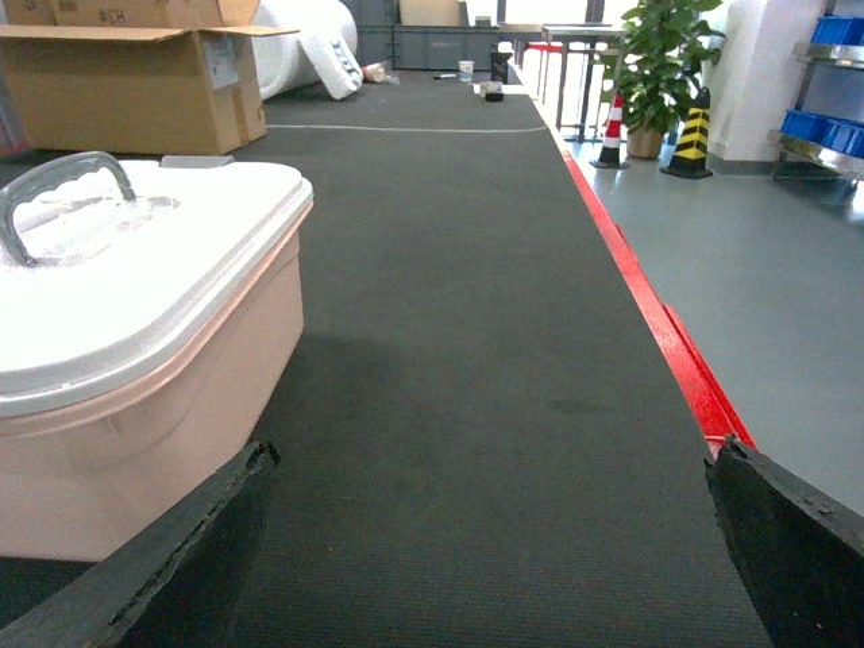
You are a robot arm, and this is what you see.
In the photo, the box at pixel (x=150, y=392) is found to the left of the gripper.
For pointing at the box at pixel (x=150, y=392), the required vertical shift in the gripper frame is down.
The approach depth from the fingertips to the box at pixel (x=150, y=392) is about 11.6 centimeters.
